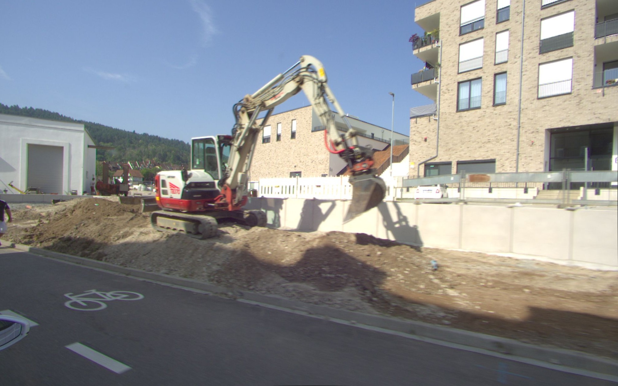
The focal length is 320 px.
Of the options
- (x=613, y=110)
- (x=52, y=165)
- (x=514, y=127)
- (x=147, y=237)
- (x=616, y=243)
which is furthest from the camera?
(x=52, y=165)

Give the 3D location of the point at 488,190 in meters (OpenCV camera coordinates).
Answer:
(11.95, -0.56, 21.15)

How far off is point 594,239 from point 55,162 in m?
33.9

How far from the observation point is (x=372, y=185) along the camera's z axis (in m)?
6.06

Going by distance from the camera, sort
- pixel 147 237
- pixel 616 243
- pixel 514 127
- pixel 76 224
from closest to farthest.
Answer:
pixel 616 243, pixel 147 237, pixel 76 224, pixel 514 127

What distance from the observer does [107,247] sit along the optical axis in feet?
28.5

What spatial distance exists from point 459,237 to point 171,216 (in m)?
7.35

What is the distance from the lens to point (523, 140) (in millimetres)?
23215

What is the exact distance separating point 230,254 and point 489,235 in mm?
5631

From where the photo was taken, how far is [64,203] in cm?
1703

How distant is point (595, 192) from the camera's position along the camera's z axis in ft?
58.6

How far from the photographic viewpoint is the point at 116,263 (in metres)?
7.25

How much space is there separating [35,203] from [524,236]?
81.5 feet

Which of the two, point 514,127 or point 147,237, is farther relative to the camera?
point 514,127

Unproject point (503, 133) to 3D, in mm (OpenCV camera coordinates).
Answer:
(14824, -4777, 24084)

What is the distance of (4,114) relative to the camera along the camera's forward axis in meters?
24.4

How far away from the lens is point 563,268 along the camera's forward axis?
20.1 feet

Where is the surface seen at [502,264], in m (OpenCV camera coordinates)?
(3.98, 1.30, 6.53)

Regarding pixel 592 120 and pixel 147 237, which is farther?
pixel 592 120

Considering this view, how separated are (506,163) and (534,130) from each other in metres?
2.74

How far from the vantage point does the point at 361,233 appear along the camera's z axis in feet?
22.7

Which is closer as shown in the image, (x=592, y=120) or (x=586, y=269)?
(x=586, y=269)

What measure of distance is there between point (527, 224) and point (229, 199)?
267 inches
